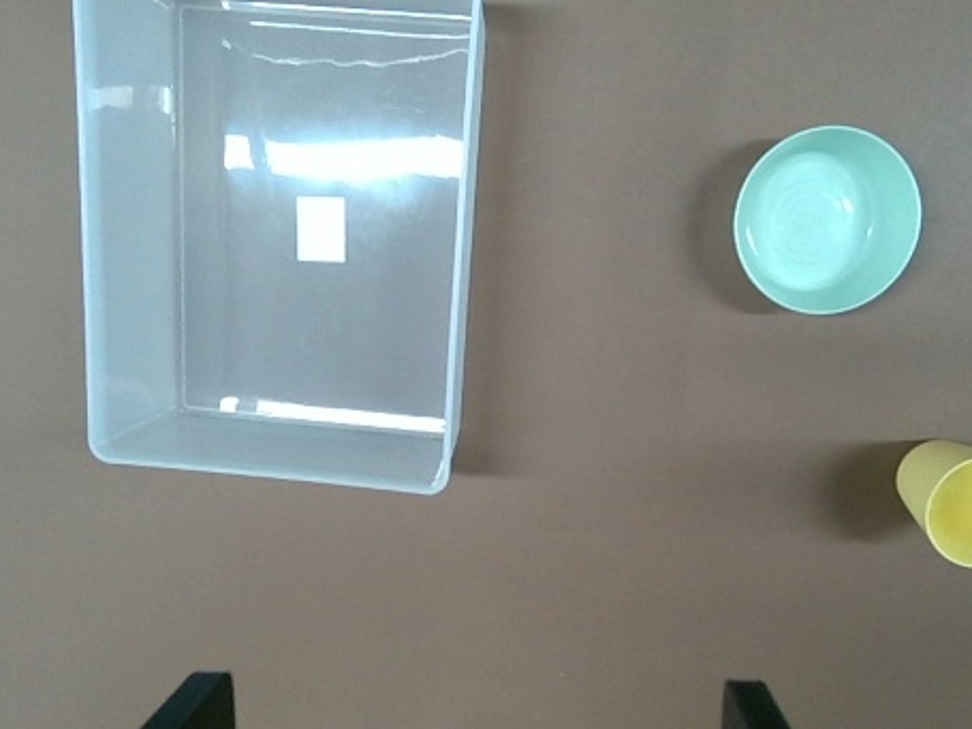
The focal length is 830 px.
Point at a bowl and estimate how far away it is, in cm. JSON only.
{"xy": [827, 210], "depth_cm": 57.4}
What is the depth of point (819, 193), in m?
0.572
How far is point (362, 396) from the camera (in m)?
0.625
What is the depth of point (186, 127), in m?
0.593
